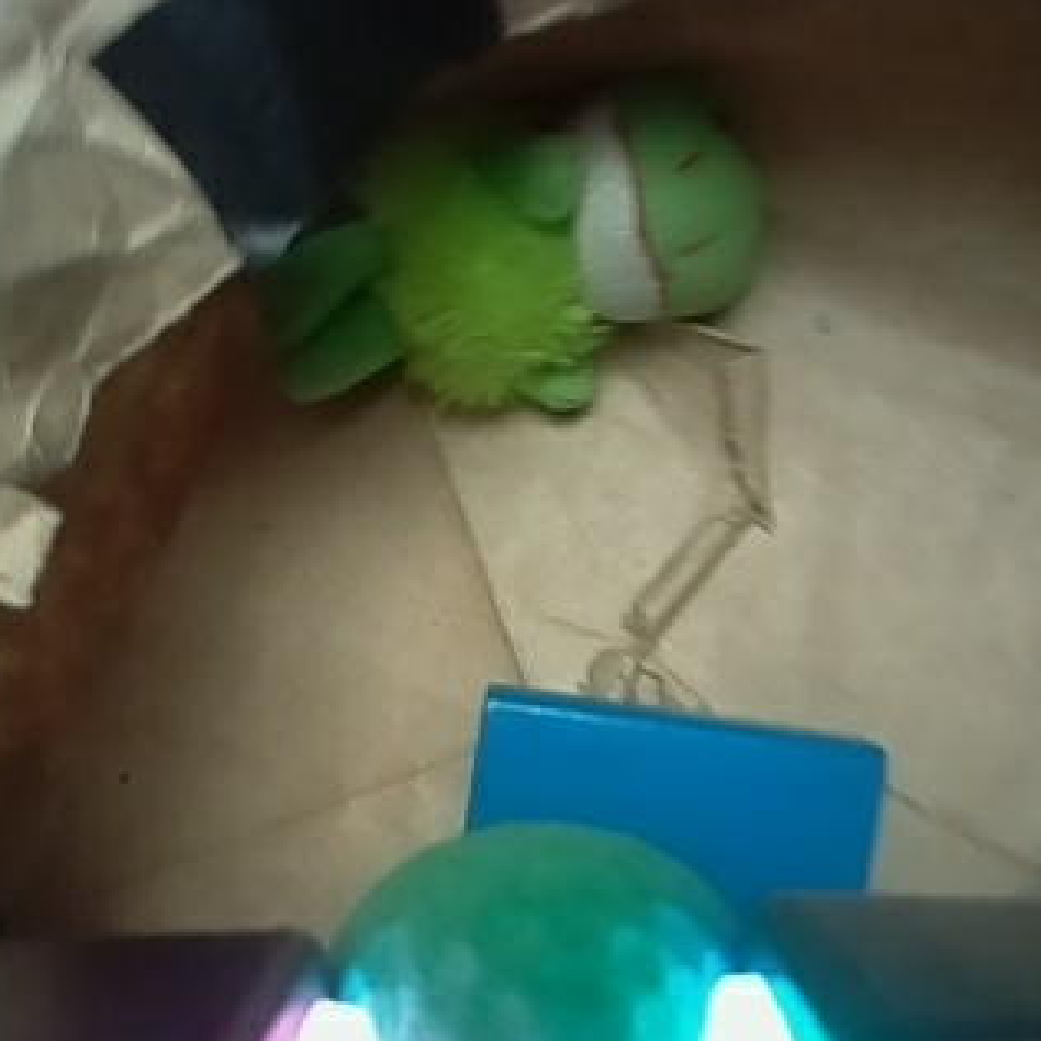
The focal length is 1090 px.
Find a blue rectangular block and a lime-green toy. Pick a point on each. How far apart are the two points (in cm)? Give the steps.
Blue rectangular block: pixel (772, 812), depth ~ 16.6 cm
Lime-green toy: pixel (499, 252), depth ~ 16.0 cm
Gap in the image plane ~ 9.4 cm
Depth gap = 16.6 - 16.0 = 0.6 cm
Total distance = sqrt(gap in the image plane**2 + depth gap**2) = sqrt(9.4**2 + 0.6**2) = 9.4 cm
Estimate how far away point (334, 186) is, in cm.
11.0
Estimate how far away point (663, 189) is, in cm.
15.3
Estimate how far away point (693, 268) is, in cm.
15.9
